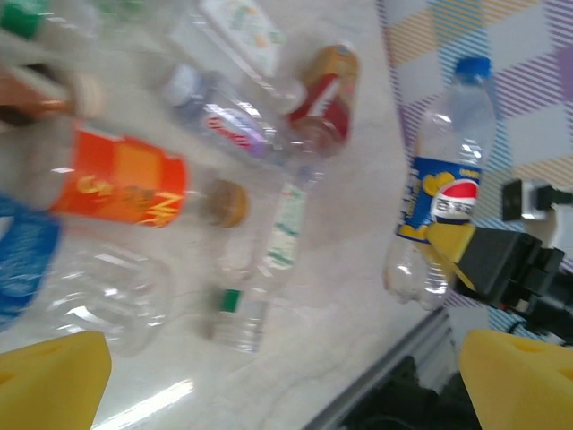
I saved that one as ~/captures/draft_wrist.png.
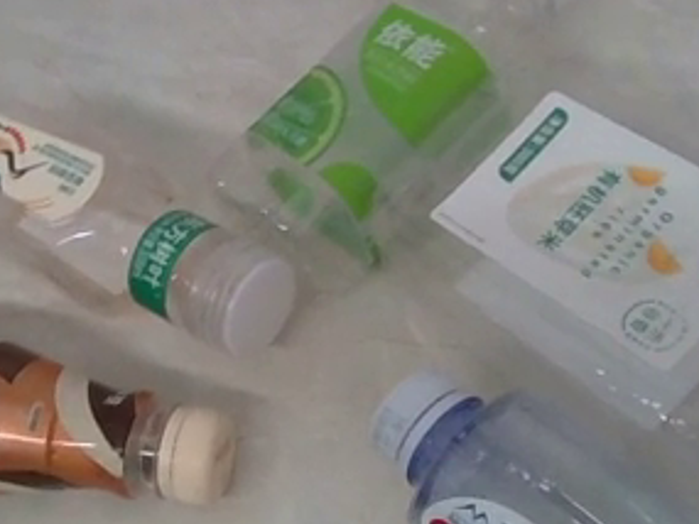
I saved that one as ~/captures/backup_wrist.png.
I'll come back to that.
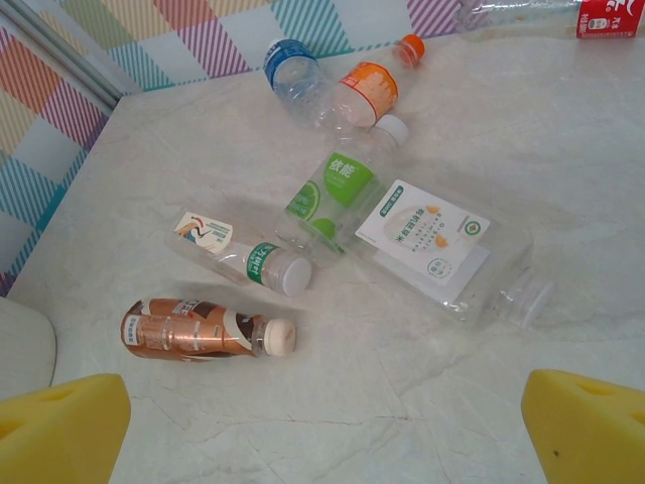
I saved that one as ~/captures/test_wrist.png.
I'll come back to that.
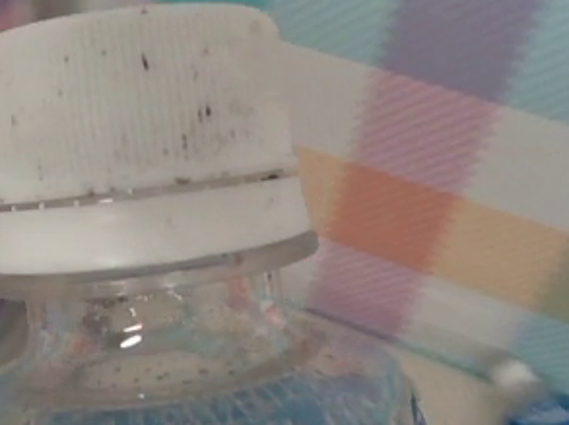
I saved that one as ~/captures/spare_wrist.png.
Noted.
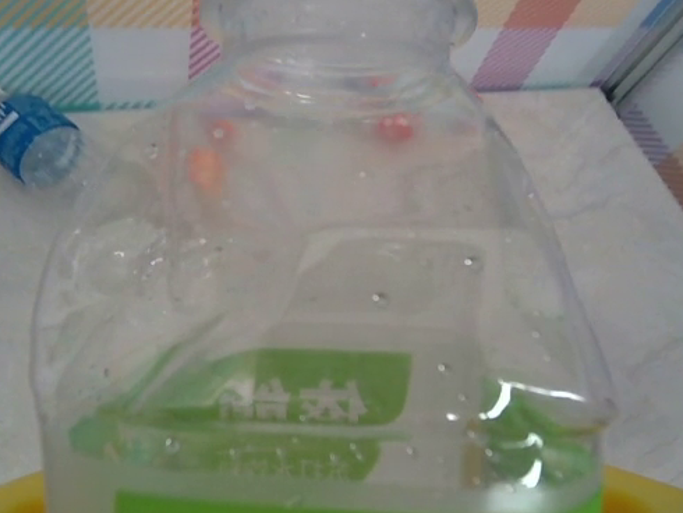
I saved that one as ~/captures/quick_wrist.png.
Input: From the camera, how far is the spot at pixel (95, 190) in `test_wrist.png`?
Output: About 63.4 cm from the camera.
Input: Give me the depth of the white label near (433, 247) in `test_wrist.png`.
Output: Maybe 29.6 cm.
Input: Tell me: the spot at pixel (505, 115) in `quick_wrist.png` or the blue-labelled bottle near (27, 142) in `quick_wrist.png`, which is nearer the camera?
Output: The blue-labelled bottle near (27, 142) in `quick_wrist.png` sits closer.
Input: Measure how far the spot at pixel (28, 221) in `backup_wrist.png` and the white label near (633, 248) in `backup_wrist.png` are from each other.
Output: Best guess: 21.1 cm.
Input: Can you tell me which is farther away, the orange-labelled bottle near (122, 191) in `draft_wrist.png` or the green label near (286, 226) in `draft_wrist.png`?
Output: The green label, I'd say.
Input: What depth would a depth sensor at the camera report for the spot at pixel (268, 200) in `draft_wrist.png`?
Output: Looks like 38.6 cm.
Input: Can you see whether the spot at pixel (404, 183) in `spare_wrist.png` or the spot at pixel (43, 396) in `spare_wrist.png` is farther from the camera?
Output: The spot at pixel (404, 183) in `spare_wrist.png` is more distant.
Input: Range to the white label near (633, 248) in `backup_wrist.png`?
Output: Approximately 29.2 cm.
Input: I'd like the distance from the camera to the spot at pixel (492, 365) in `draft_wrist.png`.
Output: Approximately 8.0 cm.
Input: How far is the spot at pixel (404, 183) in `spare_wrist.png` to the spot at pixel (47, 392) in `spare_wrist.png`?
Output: Around 55.0 cm, point to point.
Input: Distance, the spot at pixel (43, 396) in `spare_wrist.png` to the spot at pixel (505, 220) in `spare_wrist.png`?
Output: Somewhere around 56.3 cm.
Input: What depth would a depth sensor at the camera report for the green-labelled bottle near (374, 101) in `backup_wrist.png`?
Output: I'd say 33.9 cm.
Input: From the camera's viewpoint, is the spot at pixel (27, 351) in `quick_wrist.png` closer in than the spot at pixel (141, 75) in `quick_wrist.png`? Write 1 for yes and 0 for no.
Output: 1
